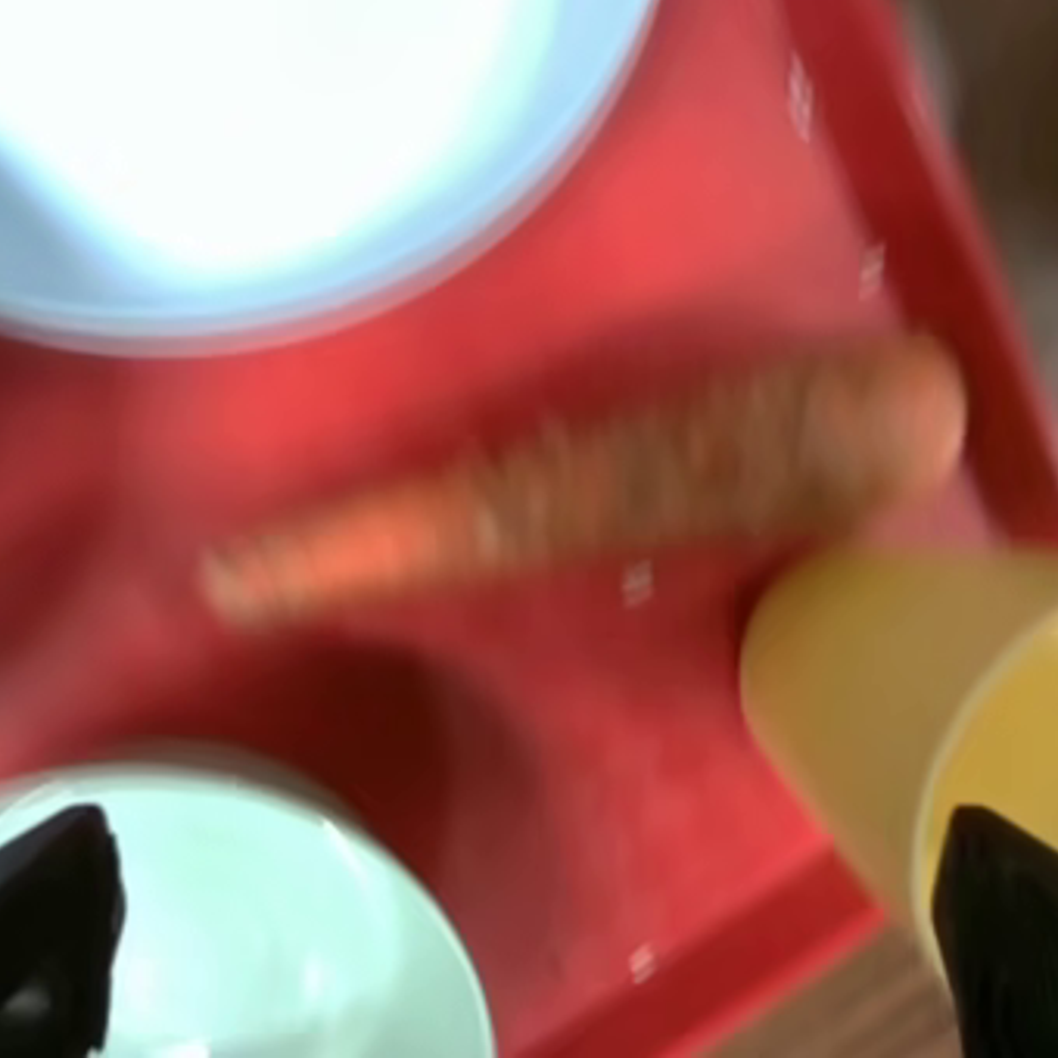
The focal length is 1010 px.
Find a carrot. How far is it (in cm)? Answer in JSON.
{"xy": [807, 440], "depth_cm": 18.4}
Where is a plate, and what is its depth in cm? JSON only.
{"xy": [138, 141], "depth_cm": 18.0}
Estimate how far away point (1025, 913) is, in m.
0.079
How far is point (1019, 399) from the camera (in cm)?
21.8
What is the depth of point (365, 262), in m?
0.183
